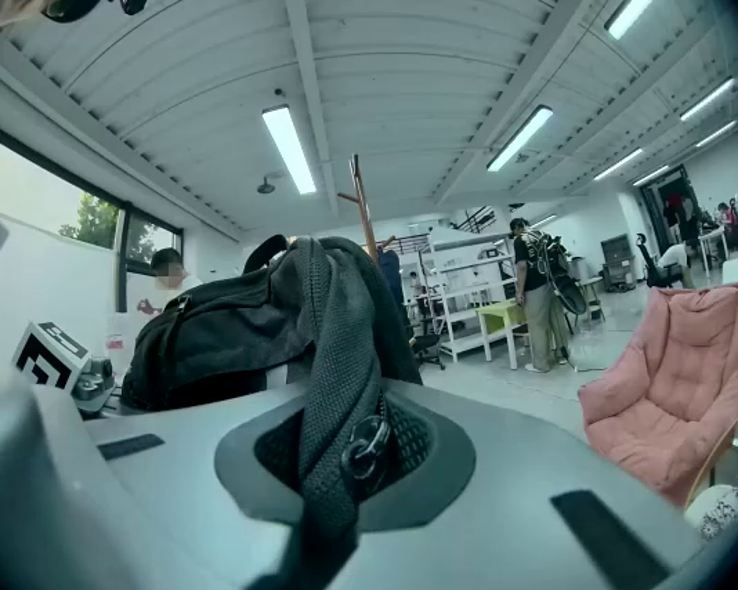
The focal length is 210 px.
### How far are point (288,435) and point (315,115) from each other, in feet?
6.8 ft

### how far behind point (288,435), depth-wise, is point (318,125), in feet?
4.6 ft

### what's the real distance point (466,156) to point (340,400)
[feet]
10.9 ft

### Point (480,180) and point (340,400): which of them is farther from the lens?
point (480,180)

